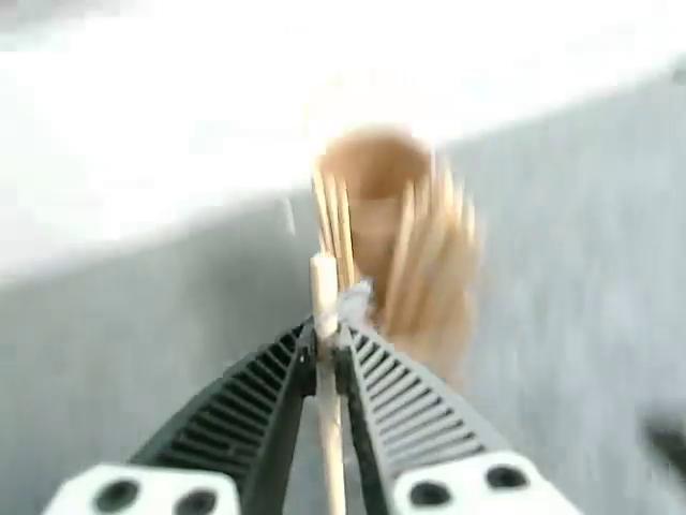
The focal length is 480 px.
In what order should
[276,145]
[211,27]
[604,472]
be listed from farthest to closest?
1. [276,145]
2. [211,27]
3. [604,472]

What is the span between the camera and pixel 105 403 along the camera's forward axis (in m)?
0.40

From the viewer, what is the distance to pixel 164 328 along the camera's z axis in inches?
17.07

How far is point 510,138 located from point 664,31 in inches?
10.45

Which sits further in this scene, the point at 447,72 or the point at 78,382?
the point at 447,72

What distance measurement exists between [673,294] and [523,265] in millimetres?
118

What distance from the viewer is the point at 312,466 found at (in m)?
0.35

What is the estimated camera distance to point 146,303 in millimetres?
451

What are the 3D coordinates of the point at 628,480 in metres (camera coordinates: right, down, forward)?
(0.192, 0.148, 0.324)

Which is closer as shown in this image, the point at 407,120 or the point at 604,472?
the point at 604,472

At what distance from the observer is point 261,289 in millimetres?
445

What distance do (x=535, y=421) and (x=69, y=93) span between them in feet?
1.49

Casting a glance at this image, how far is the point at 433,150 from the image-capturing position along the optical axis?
1.711 feet

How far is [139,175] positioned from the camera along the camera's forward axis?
488 mm

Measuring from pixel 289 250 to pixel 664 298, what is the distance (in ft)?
1.06

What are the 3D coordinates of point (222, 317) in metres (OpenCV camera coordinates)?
(-0.107, 0.052, 0.434)

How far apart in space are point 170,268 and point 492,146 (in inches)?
13.88

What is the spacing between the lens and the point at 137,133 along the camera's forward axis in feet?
1.50

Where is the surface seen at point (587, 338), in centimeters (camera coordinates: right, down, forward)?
(19.4, 6.3, 38.4)

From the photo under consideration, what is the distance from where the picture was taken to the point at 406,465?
0.08m

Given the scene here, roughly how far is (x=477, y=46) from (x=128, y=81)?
1.138ft

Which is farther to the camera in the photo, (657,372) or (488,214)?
(488,214)

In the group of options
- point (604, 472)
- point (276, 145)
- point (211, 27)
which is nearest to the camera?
point (604, 472)
